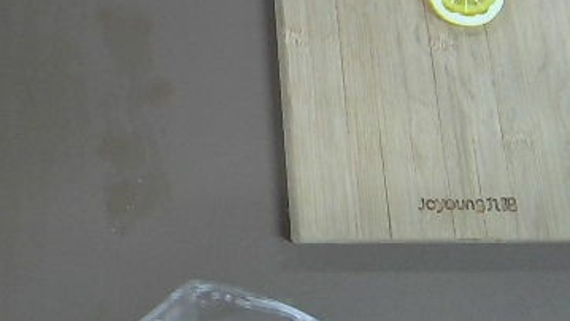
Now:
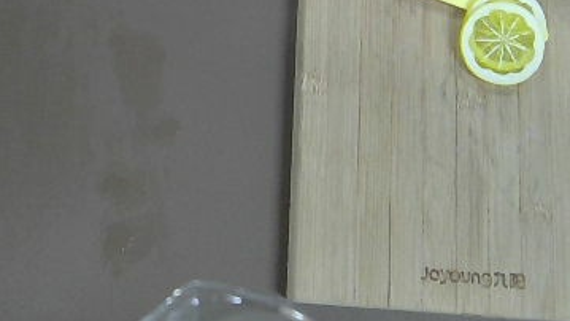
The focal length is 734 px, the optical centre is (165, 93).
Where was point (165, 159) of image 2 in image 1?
[161, 119]
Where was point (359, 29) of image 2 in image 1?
out of view
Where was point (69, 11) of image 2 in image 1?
out of view
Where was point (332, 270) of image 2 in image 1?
[333, 208]
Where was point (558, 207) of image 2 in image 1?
[536, 134]
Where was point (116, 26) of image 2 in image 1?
out of view
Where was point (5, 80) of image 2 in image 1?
out of view
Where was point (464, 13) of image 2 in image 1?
out of view
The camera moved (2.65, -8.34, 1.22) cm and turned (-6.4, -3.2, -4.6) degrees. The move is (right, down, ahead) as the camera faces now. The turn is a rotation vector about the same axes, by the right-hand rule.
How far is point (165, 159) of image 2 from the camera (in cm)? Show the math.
Same point in image 1: (161, 119)
Lens distortion: small
With the camera's turn undone = (161, 119) rotated by (6.4, 3.2, 4.6) degrees = (203, 38)
Parallax in y = 38 − 159 = -121 px
Pixels from centre = 38 − 93 = -55 px
Depth = (focal length × move down − pixels from centre × move ahead) / parallax = (734 × (-8.34) − (-55) × 1.22) / (-121) = (-6121.56 − (-67.1)) / (-121) = -6054.46 / (-121) = 50.0 cm
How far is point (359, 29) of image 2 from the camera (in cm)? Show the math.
Same point in image 1: out of view, so can't triangulate
Depth by eye ≈ 51.1 cm
